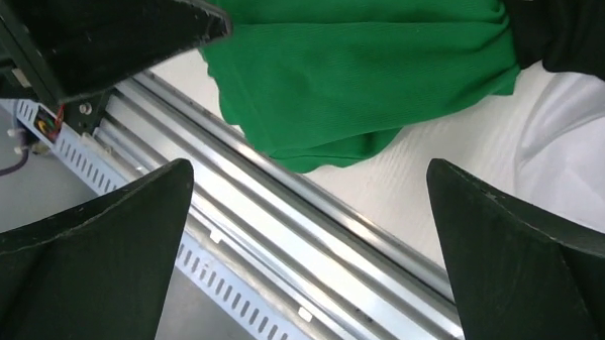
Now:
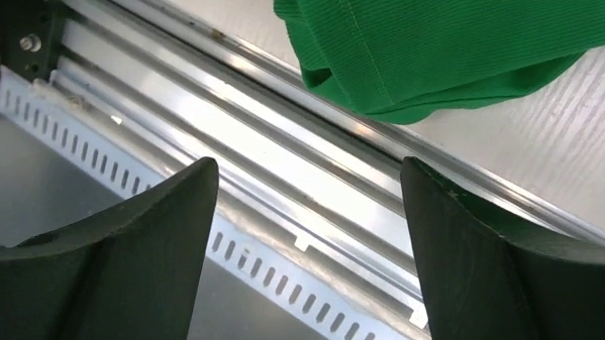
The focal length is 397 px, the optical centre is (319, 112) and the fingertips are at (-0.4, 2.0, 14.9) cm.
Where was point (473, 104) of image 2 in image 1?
[340, 161]
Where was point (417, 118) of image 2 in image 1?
[308, 169]
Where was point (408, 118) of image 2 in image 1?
[301, 167]
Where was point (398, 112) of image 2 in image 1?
[290, 160]
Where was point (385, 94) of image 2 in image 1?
[269, 140]
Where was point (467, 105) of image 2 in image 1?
[336, 162]
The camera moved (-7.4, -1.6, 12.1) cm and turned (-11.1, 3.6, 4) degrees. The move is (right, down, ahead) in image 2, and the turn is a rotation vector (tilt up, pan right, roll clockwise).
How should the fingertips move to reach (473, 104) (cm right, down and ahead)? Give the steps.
Same point in image 1: (340, 161)
Lens distortion: small
Corrected for the turn = (340, 161) rotated by (11.1, -3.6, -4) degrees = (316, 83)
Disparity in x = 316 - 473 = -157 px
Pixels from centre = 316 - 319 = -3 px
Depth = (focal length · move right - pixels from centre · move ahead) / disparity = (397 · (-7.4) - (-3) · 12.1) / (-157) = (-2937.8 - (-36.3)) / (-157) = -2901.5 / (-157) = 18.5 cm
Right of the camera = (x - centre x) · depth / focal length = (473 - 319) · 18.5 / 397 = 7.2 cm
Down from the camera = (y - centre y) · depth / focal length = (104 - 112) · 18.5 / 397 = -0.4 cm
From the fingertips = (right, down, depth) - fingertips = (7.2, -0.4, 18.5) - (-0.4, 2.0, 14.9) = (7.6, -2.4, 3.6) cm
Would closing now pinch that exact spot? no
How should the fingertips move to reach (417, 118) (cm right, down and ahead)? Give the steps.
Same point in image 1: (308, 169)
Lens distortion: small
Corrected for the turn = (308, 169) rotated by (11.1, -3.6, -4) degrees = (284, 93)
Disparity in x = 284 - 417 = -133 px
Pixels from centre = 284 - 319 = -35 px
Depth = (focal length · move right - pixels from centre · move ahead) / disparity = (397 · (-7.4) - (-35) · 12.1) / (-133) = (-2937.8 - (-423.5)) / (-133) = -2514.3 / (-133) = 18.9 cm
Right of the camera = (x - centre x) · depth / focal length = (417 - 319) · 18.9 / 397 = 4.7 cm
Down from the camera = (y - centre y) · depth / focal length = (118 - 112) · 18.9 / 397 = 0.3 cm
From the fingertips = (right, down, depth) - fingertips = (4.7, 0.3, 18.9) - (-0.4, 2.0, 14.9) = (5.1, -1.7, 4.0) cm
Would closing now pinch that exact spot? no
